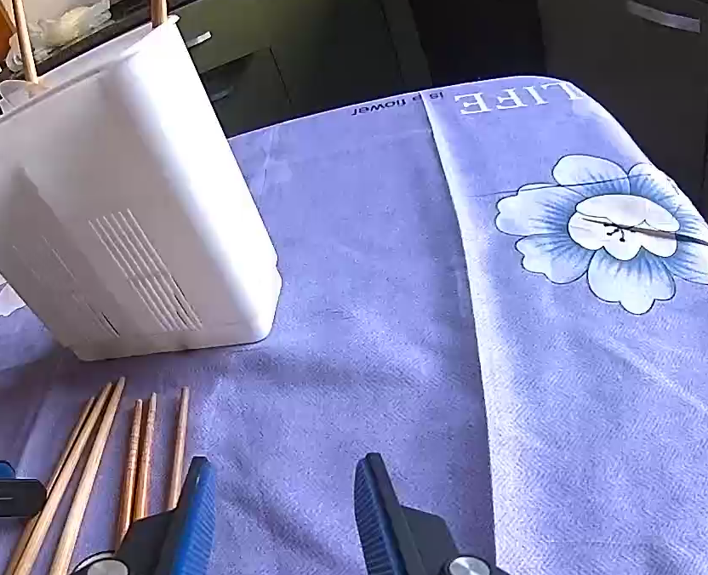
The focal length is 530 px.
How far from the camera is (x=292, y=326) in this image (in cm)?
27.2

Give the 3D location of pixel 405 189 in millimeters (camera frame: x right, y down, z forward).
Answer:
(35, -65, 341)

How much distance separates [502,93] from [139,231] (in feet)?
1.106

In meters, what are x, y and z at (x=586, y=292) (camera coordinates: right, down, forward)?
(0.115, 0.000, 0.242)

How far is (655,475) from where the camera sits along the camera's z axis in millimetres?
167

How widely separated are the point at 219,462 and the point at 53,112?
16.5cm

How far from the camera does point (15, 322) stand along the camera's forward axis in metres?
0.356

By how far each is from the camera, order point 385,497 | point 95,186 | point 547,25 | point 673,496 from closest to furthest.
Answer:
point 385,497 < point 673,496 < point 95,186 < point 547,25

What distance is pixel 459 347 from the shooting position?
0.775 ft

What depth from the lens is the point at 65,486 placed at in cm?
22.5

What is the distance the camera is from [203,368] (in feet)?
0.865

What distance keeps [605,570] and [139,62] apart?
24.4cm

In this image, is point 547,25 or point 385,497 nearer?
point 385,497

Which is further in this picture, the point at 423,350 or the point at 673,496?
the point at 423,350

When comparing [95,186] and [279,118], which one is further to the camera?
[279,118]

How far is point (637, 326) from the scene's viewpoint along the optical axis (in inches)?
8.63

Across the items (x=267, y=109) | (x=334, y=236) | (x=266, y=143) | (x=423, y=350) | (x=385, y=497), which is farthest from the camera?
(x=267, y=109)

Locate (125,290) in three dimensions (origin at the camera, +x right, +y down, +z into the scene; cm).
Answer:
(-11.3, 0.0, 24.3)

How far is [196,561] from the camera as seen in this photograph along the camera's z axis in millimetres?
84

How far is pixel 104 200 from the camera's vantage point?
20.3 centimetres

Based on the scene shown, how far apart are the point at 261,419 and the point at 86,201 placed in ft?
0.415

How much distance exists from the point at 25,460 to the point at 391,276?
23.3 centimetres

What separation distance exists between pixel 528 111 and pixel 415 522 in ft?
1.234
